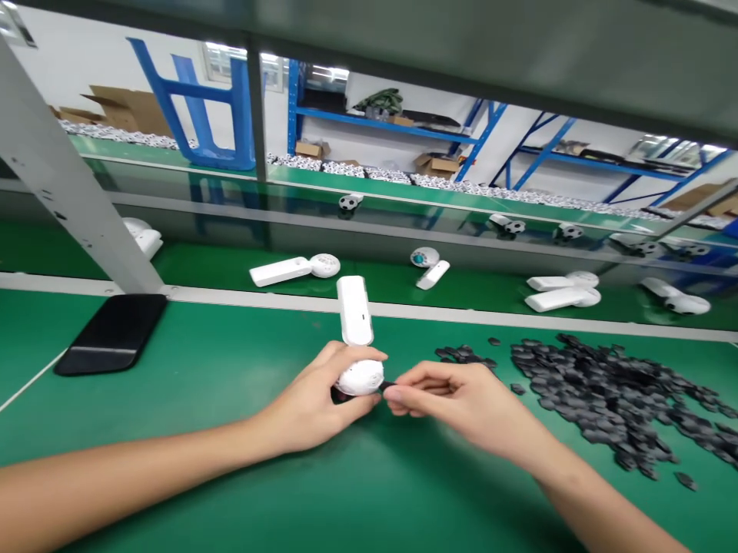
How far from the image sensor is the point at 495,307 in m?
0.566

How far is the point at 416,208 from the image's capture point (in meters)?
2.796

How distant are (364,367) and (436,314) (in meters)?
0.280

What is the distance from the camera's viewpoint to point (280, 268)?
0.434 m

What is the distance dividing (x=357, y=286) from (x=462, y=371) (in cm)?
15.4

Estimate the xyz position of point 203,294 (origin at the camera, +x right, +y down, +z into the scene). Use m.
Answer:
(-0.271, 0.039, 0.365)

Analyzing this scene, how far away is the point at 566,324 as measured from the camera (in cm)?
53.8

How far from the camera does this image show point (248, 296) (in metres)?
0.379

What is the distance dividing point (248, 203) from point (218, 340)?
94.7cm

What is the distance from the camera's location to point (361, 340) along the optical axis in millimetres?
270

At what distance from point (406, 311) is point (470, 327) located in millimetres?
122

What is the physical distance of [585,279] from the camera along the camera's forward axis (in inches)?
25.57

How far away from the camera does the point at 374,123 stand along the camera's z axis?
2219mm

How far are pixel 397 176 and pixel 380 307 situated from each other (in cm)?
218.2

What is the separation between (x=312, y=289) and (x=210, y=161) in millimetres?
968

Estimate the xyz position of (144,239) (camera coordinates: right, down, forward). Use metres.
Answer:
(-0.420, -0.092, 0.407)

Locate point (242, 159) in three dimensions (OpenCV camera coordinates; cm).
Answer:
(-51.0, -62.4, 92.4)

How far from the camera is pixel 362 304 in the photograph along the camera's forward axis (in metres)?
0.282
